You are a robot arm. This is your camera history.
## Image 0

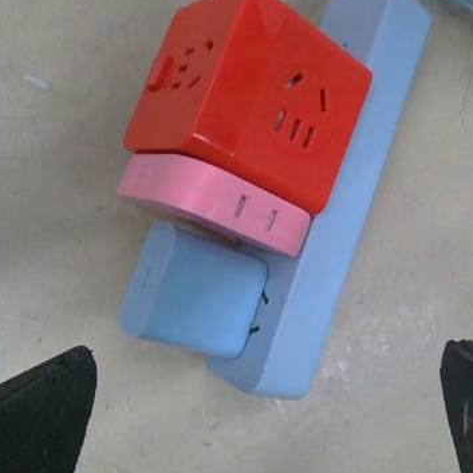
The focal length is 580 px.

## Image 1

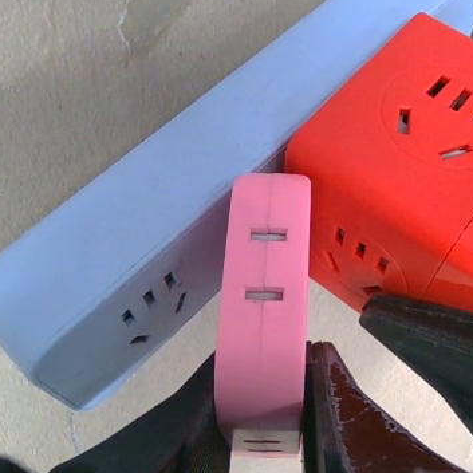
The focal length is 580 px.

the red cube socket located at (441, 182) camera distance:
12.4 cm
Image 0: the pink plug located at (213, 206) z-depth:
17.8 cm
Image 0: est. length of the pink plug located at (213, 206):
6.7 cm
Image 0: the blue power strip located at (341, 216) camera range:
22.2 cm
